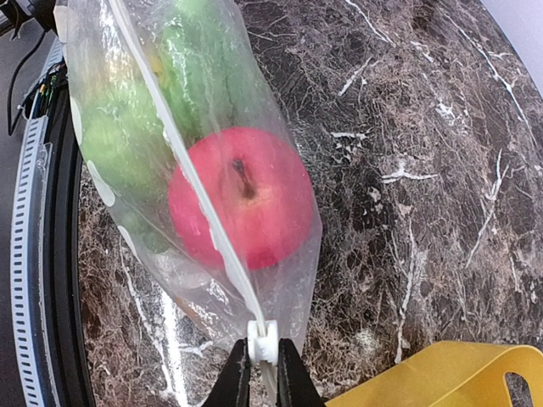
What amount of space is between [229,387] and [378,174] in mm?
269

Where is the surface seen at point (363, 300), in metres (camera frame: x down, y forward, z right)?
(0.092, 0.255, 0.095)

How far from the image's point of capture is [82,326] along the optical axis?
0.26 m

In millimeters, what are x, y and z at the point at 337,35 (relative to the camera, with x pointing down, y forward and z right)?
(-229, 341, 100)

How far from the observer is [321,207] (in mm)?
281

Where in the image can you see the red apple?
(242,200)

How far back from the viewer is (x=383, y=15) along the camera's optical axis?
351 mm

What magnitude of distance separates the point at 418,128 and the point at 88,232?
1.301 ft

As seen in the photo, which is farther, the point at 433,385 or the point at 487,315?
the point at 487,315

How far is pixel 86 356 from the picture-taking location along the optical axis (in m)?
0.25

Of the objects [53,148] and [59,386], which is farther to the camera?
[53,148]

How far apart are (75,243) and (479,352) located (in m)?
0.40

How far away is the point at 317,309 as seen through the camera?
0.26 metres

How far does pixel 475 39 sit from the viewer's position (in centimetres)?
33.9

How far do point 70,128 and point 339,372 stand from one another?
0.43m

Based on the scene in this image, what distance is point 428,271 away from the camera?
25.8 cm

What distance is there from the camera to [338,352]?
0.24 metres

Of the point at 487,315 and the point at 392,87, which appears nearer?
the point at 487,315
